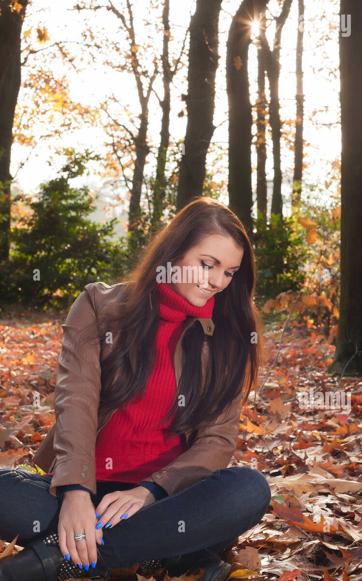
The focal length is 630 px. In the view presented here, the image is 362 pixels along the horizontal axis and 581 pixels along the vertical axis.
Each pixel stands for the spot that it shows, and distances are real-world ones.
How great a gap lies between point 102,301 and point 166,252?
1.08 ft

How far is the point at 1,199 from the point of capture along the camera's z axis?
12.4 meters

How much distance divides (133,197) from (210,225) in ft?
54.8

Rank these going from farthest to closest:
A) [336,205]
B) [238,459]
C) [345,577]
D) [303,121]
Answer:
[303,121], [336,205], [238,459], [345,577]

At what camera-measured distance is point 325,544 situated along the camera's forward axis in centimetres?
249

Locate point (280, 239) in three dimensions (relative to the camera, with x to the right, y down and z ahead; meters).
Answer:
(1.79, -0.92, 11.34)

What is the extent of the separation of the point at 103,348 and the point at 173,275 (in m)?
0.41

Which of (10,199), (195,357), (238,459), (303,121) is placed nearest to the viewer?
(195,357)

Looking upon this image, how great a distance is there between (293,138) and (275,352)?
1586cm

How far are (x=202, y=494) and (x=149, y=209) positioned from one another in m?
12.7

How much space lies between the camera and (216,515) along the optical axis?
2.21 meters

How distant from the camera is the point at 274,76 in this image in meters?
15.6

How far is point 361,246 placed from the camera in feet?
18.1

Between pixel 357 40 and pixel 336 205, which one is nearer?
pixel 357 40

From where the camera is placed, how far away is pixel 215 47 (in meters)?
9.80

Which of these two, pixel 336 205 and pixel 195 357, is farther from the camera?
pixel 336 205

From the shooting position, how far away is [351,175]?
5.59 meters

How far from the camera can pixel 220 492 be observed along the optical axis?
7.34 ft

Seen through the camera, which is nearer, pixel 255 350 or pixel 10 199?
pixel 255 350

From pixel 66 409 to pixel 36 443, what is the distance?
1.80 metres

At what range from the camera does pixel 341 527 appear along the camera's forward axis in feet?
8.46

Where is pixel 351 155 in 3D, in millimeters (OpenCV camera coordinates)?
(1517, -1203, 5598)

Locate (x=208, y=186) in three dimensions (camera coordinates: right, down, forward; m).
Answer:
(0.58, -2.22, 13.47)
